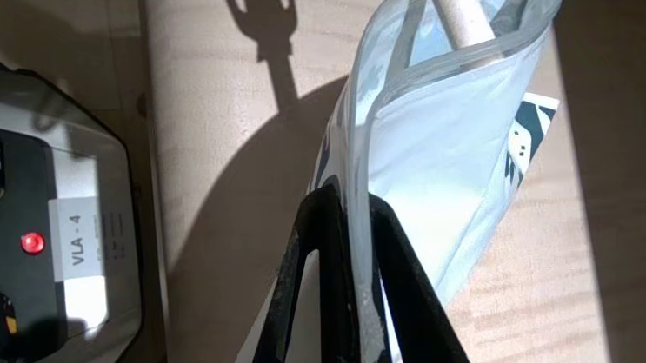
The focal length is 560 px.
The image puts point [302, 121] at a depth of 25.4 cm.
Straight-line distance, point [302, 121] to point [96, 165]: 52.6 cm.
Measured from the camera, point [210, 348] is 22.6 cm away.
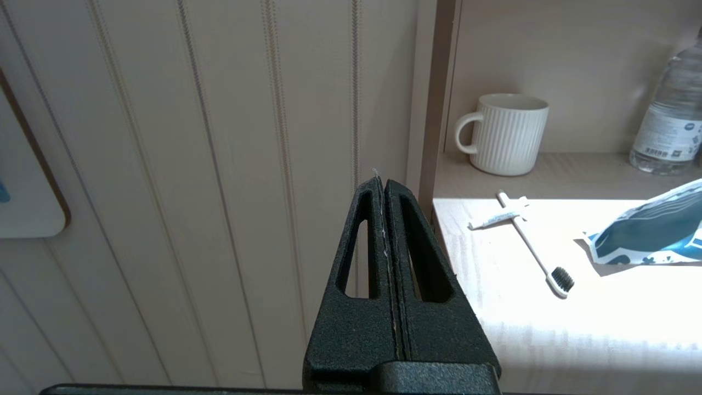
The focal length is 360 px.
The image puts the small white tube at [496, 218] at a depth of 39.2 cm.
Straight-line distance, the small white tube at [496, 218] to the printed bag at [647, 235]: 13.1 cm.
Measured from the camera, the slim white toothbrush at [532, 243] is 35.5 cm away.
